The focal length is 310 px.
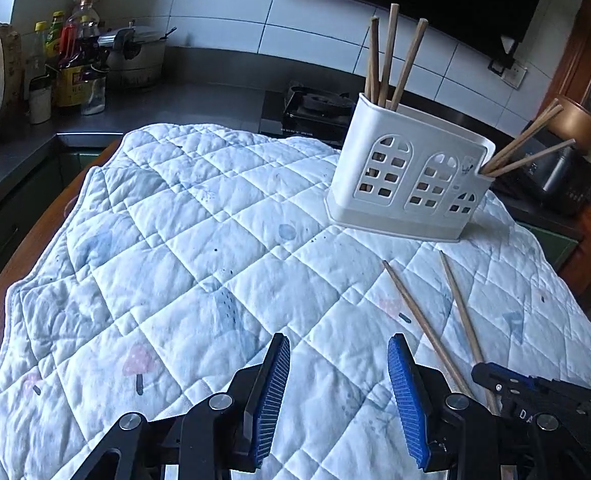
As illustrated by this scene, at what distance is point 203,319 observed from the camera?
8.65 inches

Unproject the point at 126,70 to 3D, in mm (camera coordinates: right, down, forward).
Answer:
(-485, -475, 685)

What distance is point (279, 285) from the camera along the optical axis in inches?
10.32

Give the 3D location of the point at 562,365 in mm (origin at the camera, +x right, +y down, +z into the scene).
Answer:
(303, 141, 238)

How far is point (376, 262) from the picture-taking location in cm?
31.4

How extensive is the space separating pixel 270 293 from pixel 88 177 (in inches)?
10.41

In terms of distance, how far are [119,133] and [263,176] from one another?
13.45 inches

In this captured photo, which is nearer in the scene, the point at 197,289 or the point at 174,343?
the point at 174,343

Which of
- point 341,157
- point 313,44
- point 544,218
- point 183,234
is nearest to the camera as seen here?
point 183,234

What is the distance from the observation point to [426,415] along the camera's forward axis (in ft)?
0.217

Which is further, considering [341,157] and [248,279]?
[341,157]

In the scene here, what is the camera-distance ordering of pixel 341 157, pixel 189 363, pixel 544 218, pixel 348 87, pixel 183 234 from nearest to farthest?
pixel 189 363, pixel 183 234, pixel 341 157, pixel 544 218, pixel 348 87

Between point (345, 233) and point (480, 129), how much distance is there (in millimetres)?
1073

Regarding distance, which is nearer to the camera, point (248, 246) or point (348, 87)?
point (248, 246)

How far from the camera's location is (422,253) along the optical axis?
348 millimetres

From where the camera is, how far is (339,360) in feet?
0.699

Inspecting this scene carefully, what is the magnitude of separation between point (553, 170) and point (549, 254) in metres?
0.284

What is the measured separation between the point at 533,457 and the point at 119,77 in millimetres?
1003

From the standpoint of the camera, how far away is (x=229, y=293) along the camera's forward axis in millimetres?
245

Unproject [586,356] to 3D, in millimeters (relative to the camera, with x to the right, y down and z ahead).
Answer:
(373, 147, 251)

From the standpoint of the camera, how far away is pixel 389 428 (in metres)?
0.173

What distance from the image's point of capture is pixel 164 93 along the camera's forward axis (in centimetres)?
74.3

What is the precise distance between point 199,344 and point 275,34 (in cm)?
98.6
